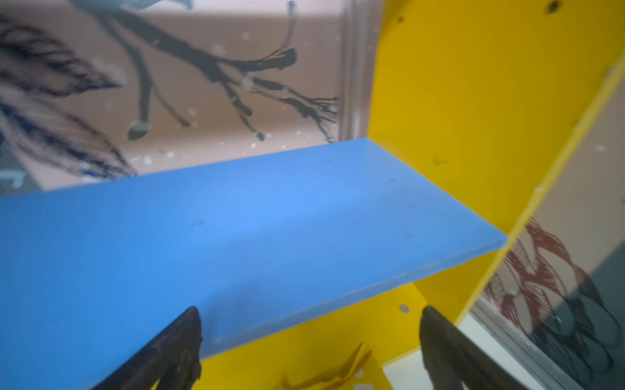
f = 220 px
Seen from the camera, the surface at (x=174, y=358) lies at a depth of 77 mm.
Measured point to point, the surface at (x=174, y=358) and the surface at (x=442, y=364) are 95 mm apart.
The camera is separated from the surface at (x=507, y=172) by 155 mm.
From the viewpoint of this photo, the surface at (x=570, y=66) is 116 mm away.
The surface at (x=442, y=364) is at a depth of 80 mm.
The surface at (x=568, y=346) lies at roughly 241 mm from the camera.
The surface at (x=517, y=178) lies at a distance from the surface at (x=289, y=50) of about 404 mm.
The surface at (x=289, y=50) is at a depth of 417 mm.
